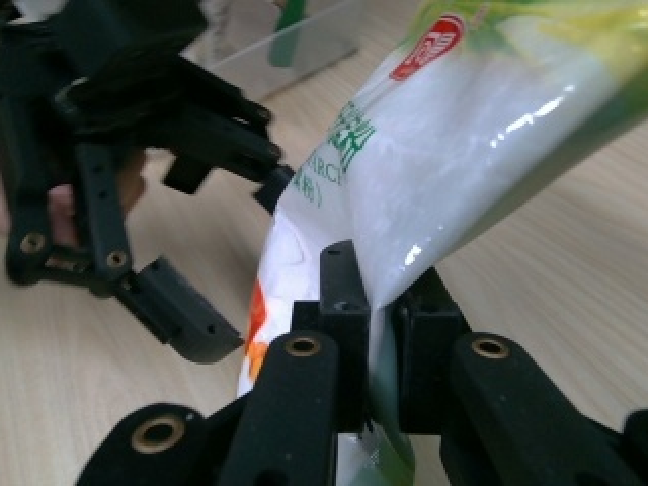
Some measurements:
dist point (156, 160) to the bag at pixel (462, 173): 30 centimetres
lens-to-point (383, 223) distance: 9 centimetres
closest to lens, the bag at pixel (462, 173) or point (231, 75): the bag at pixel (462, 173)
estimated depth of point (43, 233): 13 centimetres
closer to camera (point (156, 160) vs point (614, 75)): point (614, 75)
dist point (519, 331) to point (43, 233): 21 centimetres
